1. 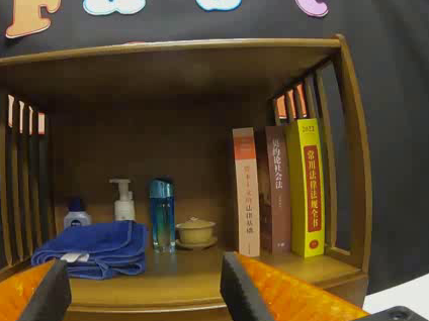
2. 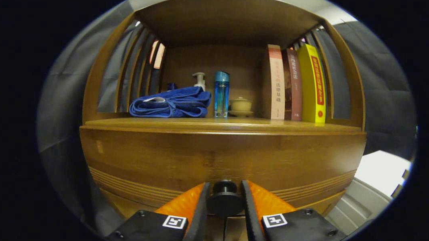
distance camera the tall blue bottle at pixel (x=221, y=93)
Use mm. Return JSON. {"result_mm": 465}
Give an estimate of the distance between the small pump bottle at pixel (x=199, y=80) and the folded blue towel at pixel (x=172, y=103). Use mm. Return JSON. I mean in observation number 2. {"result_mm": 266}
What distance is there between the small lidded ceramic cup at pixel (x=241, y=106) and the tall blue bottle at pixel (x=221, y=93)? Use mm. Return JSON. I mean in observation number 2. {"result_mm": 88}
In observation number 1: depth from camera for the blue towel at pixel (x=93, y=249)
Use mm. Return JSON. {"result_mm": 533}
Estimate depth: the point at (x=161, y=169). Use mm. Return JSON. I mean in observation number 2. {"result_mm": 154}
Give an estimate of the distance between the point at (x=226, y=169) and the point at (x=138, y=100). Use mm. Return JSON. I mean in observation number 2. {"result_mm": 266}
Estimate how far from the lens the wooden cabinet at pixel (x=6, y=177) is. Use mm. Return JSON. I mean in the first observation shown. {"result_mm": 495}
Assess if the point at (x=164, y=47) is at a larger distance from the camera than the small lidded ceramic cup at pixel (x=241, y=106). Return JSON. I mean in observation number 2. {"result": true}
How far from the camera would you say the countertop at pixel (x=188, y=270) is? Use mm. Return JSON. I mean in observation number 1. {"result_mm": 575}
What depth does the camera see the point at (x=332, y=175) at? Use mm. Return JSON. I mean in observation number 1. {"result_mm": 575}
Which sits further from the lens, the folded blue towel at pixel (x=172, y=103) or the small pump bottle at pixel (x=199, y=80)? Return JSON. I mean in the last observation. {"result": "small pump bottle"}
